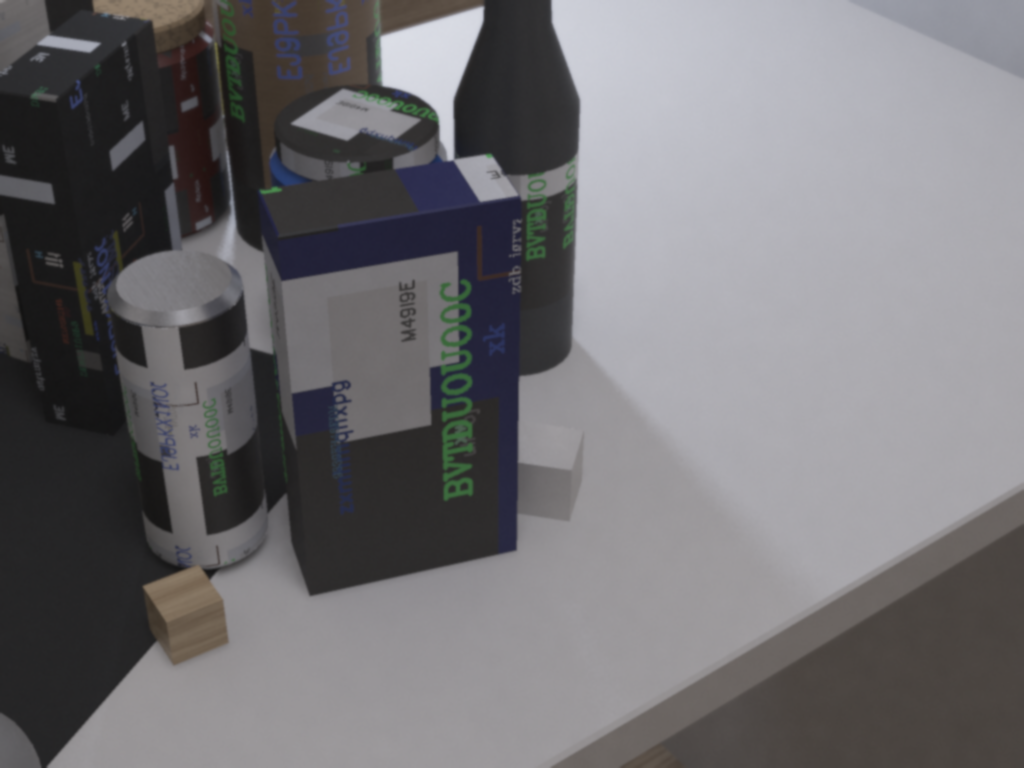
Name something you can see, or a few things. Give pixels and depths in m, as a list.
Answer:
- box [396, 367]: 0.643 m

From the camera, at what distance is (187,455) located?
667mm

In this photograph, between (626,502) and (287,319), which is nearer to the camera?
(287,319)

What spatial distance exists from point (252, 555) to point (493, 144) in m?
0.216

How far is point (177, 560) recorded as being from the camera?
0.703m

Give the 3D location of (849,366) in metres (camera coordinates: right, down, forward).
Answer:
(0.172, -0.009, 0.837)

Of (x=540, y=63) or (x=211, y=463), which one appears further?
(x=540, y=63)

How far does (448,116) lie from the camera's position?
41.67 inches

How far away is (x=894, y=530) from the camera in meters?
0.735

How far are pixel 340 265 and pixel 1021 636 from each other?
34.39 inches

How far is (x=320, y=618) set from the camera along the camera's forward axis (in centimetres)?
68.8

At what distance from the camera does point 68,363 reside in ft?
2.509

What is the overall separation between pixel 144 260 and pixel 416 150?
145 millimetres

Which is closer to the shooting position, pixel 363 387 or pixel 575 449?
pixel 363 387

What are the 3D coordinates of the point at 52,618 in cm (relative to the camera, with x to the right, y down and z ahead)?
(-19.2, 9.8, 68.5)

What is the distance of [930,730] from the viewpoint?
4.722 ft

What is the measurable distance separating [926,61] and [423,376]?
61.8 centimetres

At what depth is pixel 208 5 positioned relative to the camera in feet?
11.404
